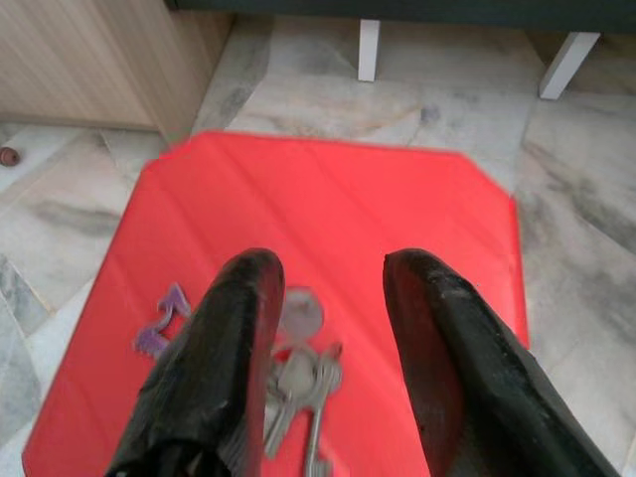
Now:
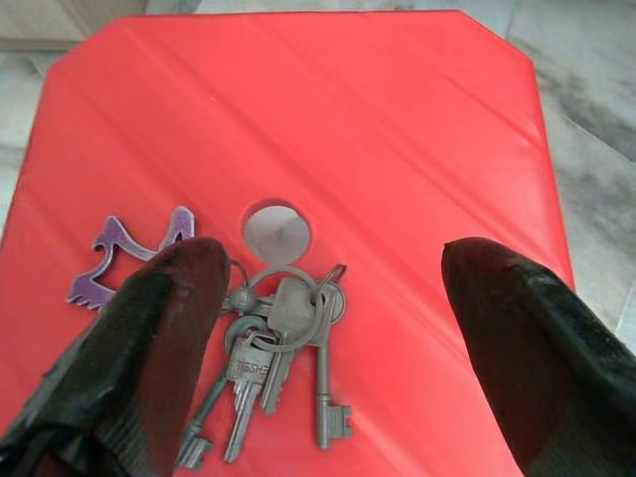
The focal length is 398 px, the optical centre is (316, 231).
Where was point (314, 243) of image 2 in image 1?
[326, 323]
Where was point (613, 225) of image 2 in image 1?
[628, 323]
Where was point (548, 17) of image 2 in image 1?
[560, 125]
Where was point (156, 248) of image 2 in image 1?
hidden
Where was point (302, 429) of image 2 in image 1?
out of view
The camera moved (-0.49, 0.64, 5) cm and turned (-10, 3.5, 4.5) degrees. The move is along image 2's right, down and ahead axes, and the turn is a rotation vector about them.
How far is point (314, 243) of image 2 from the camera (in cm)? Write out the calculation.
Same point in image 1: (326, 323)
Lens distortion: small
Corrected for the turn = (326, 323) rotated by (10, -3.5, -4.5) degrees = (306, 252)
Parallax in y = 252 - 243 = 9 px, too small to triangulate
Depth by eye: about 17.9 cm
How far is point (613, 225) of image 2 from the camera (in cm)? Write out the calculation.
Same point in image 1: (628, 323)
Lens distortion: small
Corrected for the turn = (628, 323) rotated by (10, -3.5, -4.5) degrees = (588, 228)
Parallax in x = 588 - 613 = -25 px
Pixels from centre = 588 - 316 = 272 px
Depth = (focal length * move right - pixels from centre * move ahead) / parallax = (398 * (-0.49) - 272 * 5) / (-25) = (-195.02 - 1360) / (-25) = -1555.02 / (-25) = 62.2 cm
